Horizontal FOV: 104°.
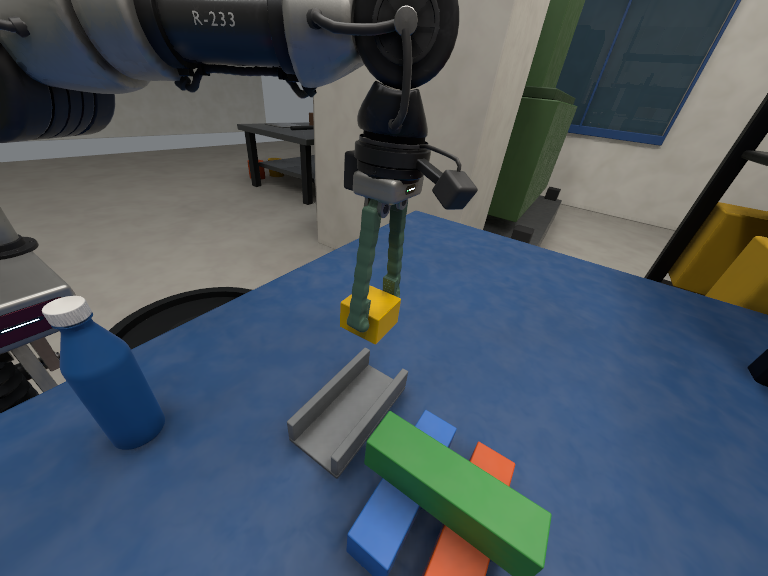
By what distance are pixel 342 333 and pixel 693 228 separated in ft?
5.42

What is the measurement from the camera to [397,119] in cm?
22.3

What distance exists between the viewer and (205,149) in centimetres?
629.6

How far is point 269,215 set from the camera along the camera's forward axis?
3.62 meters

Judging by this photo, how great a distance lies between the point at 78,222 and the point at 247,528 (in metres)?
4.04

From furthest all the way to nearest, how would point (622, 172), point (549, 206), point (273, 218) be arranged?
point (622, 172) > point (549, 206) > point (273, 218)

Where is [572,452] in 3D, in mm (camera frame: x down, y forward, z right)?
(249, 455, 285)

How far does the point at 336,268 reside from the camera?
843mm

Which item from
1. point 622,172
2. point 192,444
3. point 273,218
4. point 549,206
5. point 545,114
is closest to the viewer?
point 192,444

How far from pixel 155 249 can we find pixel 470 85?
286.7 centimetres

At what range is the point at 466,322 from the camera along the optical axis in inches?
27.36

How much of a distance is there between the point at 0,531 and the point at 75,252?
3.18 metres

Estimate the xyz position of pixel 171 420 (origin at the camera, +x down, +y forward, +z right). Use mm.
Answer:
(193, 437, -309)

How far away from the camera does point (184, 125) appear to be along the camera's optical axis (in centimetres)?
738.8

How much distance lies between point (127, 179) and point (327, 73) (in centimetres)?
553.7

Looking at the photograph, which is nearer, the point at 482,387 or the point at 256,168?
the point at 482,387

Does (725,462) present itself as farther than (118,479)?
Yes

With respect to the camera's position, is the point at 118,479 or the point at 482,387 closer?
the point at 118,479

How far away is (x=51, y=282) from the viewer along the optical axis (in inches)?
19.84

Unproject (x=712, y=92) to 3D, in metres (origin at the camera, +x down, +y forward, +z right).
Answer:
(-2.530, 3.884, 4.251)

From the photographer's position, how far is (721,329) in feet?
2.53

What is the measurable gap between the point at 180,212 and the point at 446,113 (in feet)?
10.30

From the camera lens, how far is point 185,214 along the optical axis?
3414 mm
